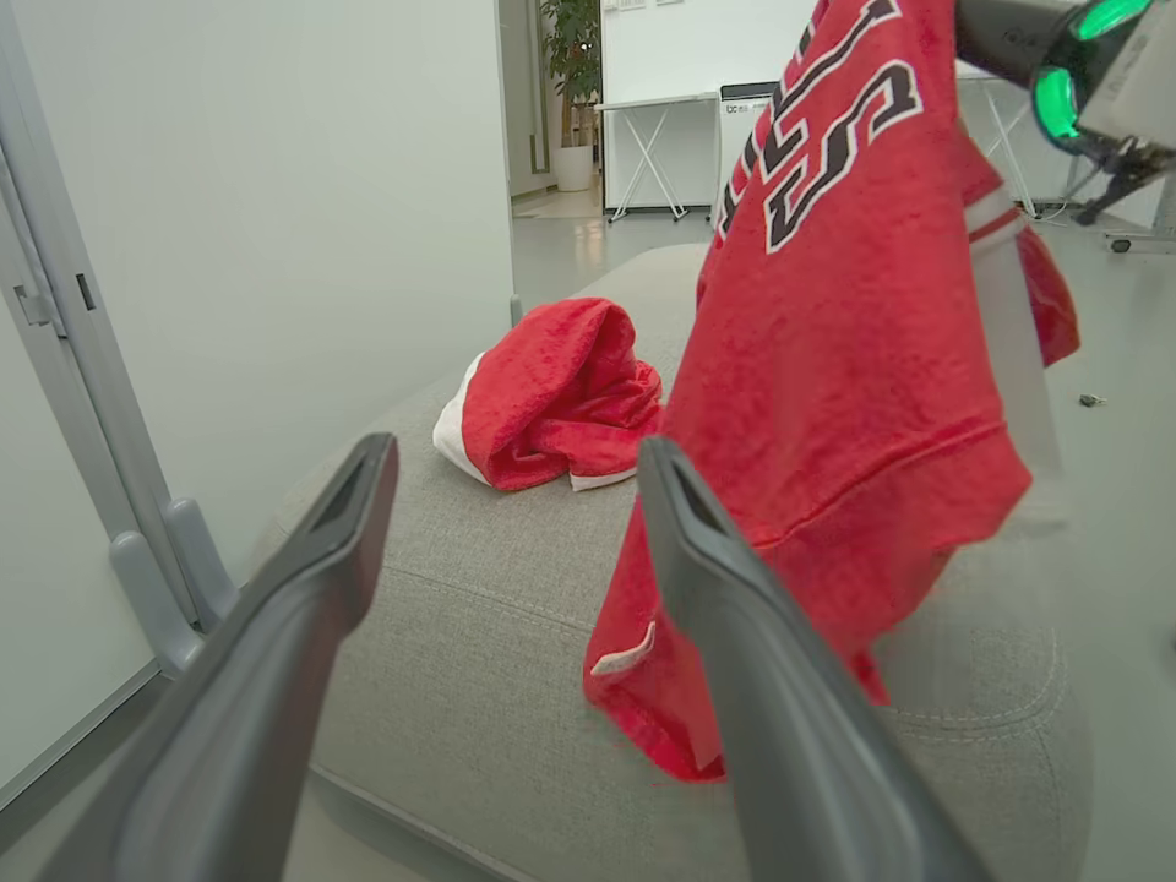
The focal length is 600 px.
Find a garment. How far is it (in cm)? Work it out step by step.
Location: (550, 414)
Edge pixels: (509, 489), (620, 308)
Span in the image = √((620 - 509)² + (489 - 308)²) = 212 px
True span ≈ 14.3 cm
Depth = focal length × true span / span in the image = 600 × 14.3 / 212 = 40.5 cm
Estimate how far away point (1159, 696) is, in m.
0.610
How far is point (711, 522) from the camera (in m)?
0.085
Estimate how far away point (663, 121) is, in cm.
357.7
